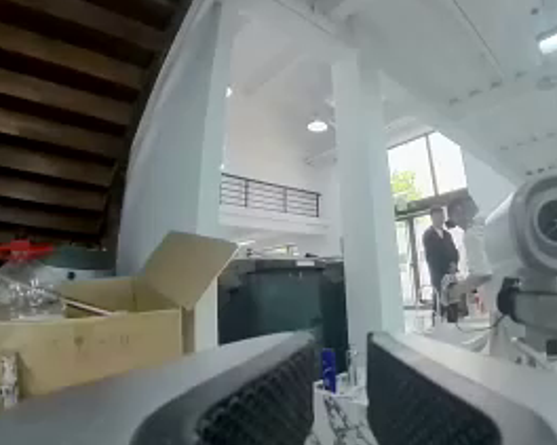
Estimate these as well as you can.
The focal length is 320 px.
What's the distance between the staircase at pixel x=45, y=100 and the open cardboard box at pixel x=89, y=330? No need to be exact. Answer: roughly 165 centimeters
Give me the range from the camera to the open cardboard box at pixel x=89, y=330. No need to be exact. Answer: roughly 82 centimeters
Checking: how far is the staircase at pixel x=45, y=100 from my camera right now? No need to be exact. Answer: roughly 172 centimeters
